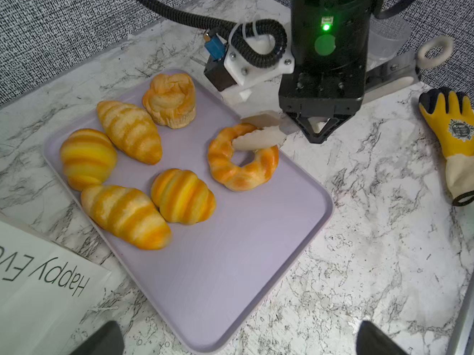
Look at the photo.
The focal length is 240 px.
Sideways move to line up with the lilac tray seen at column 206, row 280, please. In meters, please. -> left by 0.035
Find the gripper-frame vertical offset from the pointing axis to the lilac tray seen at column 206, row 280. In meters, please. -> down by 0.134
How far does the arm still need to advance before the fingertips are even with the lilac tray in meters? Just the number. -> 0.164
